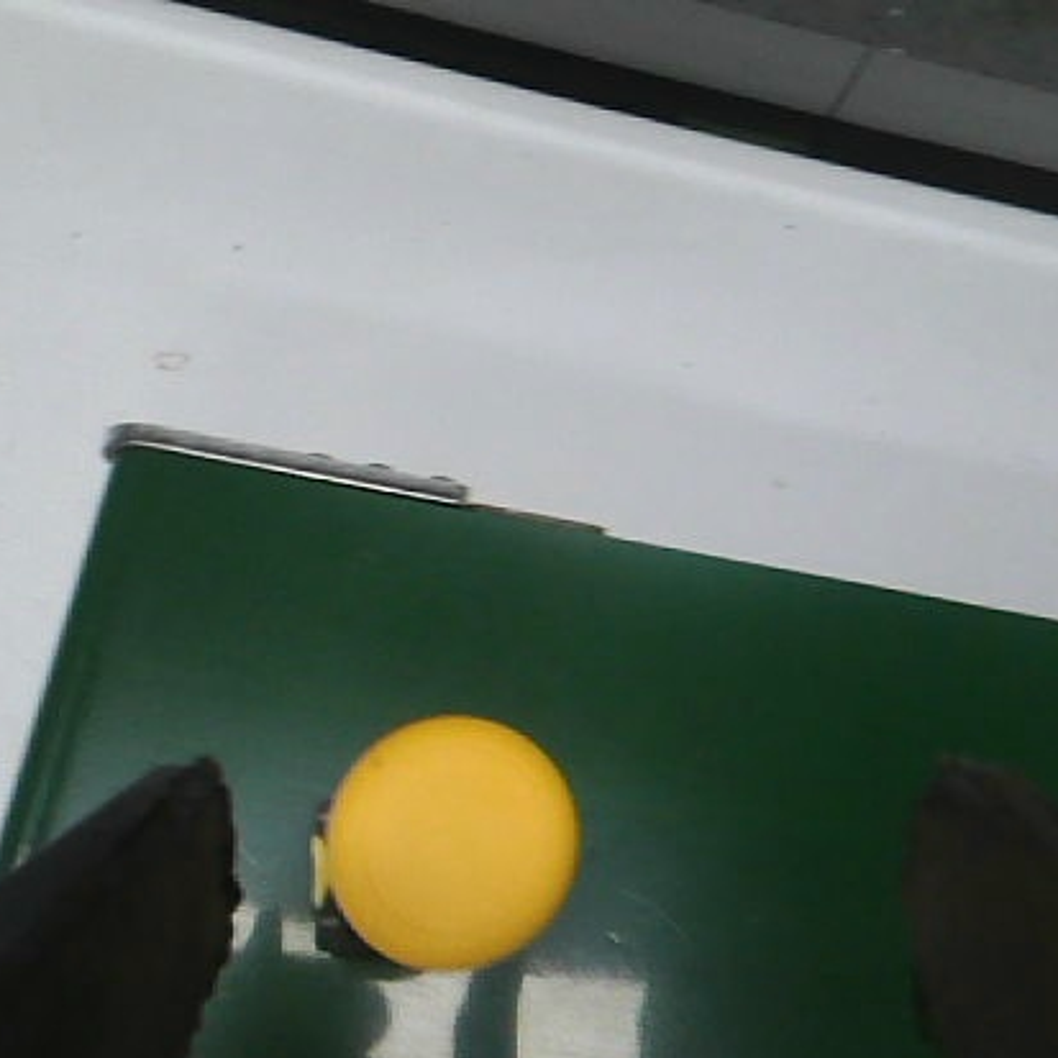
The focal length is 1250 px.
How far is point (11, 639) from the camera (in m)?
0.318
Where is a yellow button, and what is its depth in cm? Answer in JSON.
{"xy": [452, 818], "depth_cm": 17.9}
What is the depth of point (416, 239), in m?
0.375
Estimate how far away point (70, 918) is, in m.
0.086
